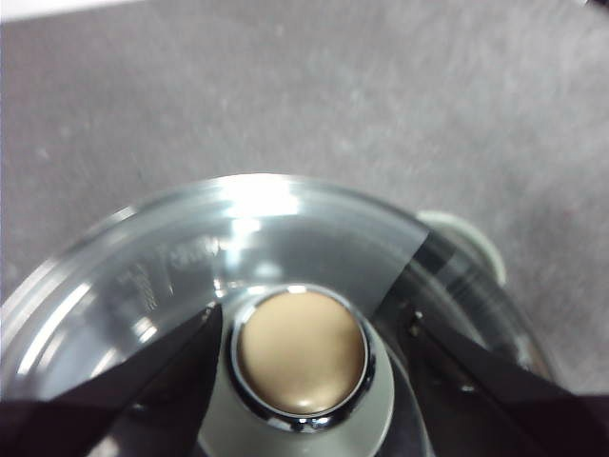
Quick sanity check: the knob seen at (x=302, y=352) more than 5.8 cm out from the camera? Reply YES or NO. YES
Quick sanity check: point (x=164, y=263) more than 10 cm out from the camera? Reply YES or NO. YES
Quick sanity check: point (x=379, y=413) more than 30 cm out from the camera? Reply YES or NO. NO
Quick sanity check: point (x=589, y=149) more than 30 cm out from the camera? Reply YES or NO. YES
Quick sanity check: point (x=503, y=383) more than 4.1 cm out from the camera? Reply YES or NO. YES
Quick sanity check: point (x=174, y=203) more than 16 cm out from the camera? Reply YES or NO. YES
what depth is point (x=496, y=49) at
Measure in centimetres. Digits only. 60.9
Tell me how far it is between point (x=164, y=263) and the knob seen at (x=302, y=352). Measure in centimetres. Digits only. 11.6
